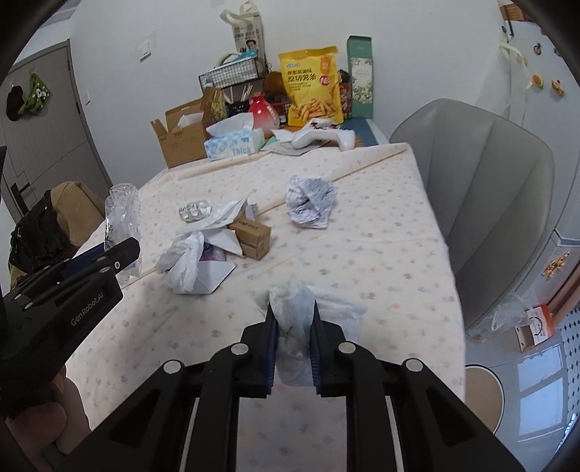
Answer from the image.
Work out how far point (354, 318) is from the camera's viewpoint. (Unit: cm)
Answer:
13.8
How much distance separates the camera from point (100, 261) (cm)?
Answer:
9.8
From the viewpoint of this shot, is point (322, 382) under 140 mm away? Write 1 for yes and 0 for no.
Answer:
1
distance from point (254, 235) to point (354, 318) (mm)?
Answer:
140
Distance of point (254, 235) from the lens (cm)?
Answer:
23.5
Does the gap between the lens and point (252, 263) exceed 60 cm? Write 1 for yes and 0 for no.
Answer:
0
